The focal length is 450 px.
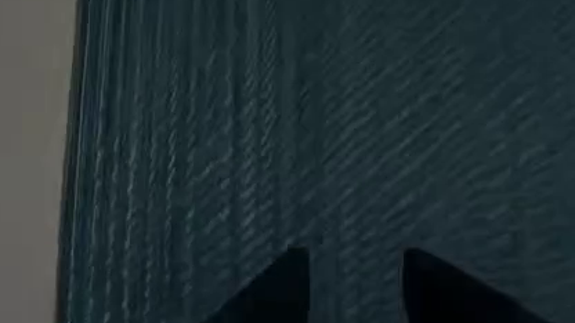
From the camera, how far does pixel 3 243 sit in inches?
6.55

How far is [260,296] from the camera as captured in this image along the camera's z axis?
0.074 metres

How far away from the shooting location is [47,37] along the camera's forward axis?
0.187 meters

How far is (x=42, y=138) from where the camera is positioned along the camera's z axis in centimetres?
17.6

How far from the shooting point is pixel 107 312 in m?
0.157

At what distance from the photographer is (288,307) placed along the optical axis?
0.071 m

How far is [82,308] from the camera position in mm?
159

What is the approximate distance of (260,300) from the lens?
0.239ft

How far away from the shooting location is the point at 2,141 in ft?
0.578
